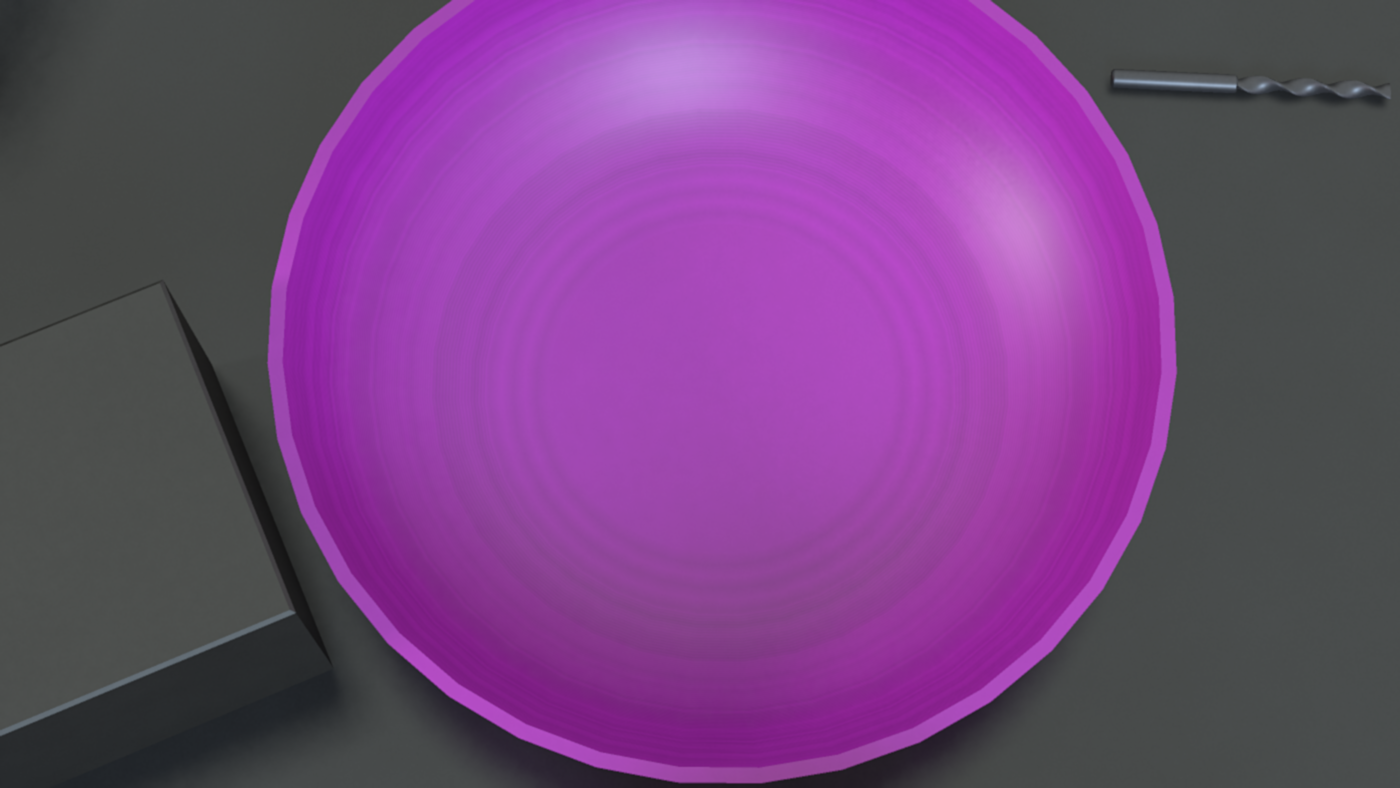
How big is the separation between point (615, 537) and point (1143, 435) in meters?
0.115

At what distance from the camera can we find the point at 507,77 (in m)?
0.600

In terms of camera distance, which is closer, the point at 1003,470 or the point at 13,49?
the point at 1003,470

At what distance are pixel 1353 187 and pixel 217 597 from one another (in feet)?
0.885

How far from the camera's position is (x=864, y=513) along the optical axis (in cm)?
59.4

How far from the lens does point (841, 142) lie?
61.2 centimetres

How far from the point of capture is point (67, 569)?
53.2 centimetres

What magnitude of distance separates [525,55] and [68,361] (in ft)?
0.403

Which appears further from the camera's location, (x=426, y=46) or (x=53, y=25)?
(x=53, y=25)

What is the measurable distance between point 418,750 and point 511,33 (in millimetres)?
155

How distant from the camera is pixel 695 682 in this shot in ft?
1.883

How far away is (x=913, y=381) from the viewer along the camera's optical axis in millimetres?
603

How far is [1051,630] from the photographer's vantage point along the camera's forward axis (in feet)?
1.792

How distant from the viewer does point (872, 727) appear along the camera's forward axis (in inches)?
21.73

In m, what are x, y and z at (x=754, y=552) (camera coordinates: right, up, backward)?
(0.012, -0.034, -0.592)

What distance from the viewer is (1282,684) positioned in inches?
23.19

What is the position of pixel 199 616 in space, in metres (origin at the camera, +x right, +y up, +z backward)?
(-0.096, -0.043, -0.530)

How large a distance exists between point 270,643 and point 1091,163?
197 mm

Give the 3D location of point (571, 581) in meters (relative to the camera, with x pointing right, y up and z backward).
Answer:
(-0.027, -0.040, -0.588)

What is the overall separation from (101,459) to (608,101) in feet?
0.469

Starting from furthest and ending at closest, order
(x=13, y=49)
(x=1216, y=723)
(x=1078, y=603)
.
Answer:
(x=13, y=49)
(x=1216, y=723)
(x=1078, y=603)

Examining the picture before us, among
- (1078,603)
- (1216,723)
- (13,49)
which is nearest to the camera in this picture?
(1078,603)
